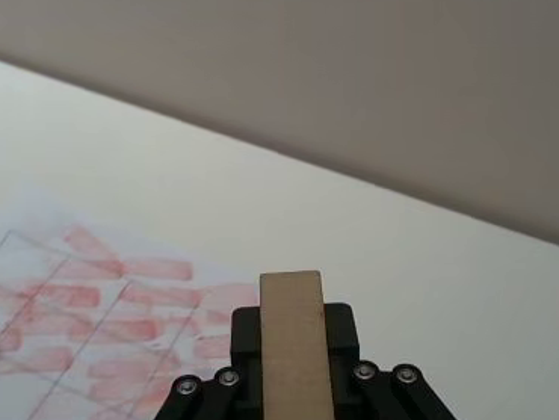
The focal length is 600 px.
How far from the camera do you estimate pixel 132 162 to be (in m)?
0.385

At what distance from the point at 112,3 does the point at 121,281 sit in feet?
0.693

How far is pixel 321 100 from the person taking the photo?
396 mm

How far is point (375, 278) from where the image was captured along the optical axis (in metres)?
0.343

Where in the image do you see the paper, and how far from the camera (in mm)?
[52,337], 299 mm

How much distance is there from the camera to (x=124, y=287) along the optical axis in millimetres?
322

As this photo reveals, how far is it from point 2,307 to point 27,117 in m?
0.154

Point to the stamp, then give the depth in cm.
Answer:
(293, 390), 14.6 cm

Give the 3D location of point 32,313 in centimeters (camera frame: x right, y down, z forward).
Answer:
(-12.6, 5.3, 30.7)

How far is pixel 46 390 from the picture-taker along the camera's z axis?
28.2 centimetres

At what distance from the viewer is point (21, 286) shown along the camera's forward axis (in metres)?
0.317

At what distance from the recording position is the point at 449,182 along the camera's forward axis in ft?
1.296

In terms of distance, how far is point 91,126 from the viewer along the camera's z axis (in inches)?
16.02

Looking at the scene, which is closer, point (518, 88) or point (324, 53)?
point (518, 88)

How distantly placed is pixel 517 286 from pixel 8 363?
0.909 feet

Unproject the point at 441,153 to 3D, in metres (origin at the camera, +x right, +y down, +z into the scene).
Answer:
(0.106, -0.037, 0.384)

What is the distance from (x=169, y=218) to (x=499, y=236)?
205 mm

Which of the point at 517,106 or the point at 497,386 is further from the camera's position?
the point at 517,106

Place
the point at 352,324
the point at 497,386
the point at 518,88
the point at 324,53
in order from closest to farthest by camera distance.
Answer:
1. the point at 352,324
2. the point at 497,386
3. the point at 518,88
4. the point at 324,53
